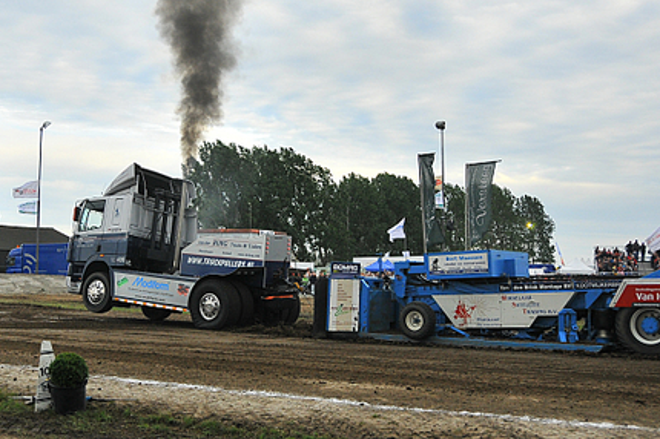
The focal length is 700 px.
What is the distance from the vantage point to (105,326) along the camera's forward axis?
55.0 ft

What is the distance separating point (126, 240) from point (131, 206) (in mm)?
871

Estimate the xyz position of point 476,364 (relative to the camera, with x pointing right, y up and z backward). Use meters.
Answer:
(2.35, -2.34, -11.50)

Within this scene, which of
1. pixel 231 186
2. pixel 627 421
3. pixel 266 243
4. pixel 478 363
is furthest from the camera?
pixel 231 186

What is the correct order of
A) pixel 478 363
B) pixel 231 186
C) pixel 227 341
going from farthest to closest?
pixel 231 186 > pixel 227 341 > pixel 478 363

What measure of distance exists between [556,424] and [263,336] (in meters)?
9.82

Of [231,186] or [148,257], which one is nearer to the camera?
[148,257]

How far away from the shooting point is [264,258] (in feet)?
54.8

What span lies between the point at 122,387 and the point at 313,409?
251cm

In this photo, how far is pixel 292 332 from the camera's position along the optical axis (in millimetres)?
16857

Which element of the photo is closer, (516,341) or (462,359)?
(462,359)

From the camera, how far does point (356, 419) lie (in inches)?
268

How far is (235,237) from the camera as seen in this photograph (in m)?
16.9

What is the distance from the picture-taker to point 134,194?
1764cm

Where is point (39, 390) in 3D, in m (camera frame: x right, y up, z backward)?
(-2.98, -1.76, -6.96)

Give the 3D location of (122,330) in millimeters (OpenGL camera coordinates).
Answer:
(-4754, -2548, -15666)

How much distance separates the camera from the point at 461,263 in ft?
49.5

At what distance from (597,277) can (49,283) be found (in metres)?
34.4

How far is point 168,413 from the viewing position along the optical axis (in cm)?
697

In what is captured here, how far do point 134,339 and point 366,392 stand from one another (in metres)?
6.73

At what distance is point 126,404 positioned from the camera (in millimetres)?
7328

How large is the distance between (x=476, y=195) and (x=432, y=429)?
2205cm

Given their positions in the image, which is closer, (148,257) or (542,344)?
(542,344)
